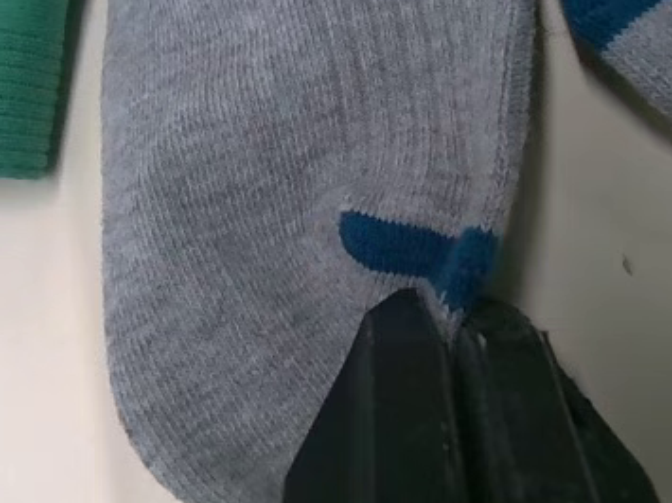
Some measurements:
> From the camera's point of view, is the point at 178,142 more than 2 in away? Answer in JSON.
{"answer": true}
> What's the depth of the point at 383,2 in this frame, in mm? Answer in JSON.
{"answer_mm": 99}
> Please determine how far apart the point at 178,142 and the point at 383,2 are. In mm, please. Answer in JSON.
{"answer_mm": 34}
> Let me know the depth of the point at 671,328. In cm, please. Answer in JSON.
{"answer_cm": 8.6}
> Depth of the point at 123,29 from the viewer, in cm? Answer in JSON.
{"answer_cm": 12.5}
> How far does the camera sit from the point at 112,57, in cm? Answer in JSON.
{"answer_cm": 12.6}
